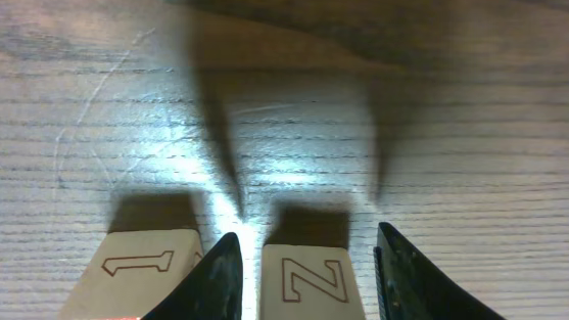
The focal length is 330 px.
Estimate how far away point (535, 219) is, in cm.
11.3
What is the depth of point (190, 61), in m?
0.08
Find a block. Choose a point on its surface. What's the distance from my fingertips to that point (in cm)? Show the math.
Where the fingertips would meet: at (298, 256), depth ≈ 9.5 cm
Block: at (310, 290), depth ≈ 9.6 cm
Forward = object depth − fingertip depth = 9.6 − 9.5 = 0.1 cm
Right of the fingertips ≈ 0.3 cm
Down from the fingertips ≈ 1.0 cm
Total distance = √(forward² + right² + down²) = √(0.1² + 0.3² + 1.0²) = 1.0 cm
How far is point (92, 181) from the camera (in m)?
0.10
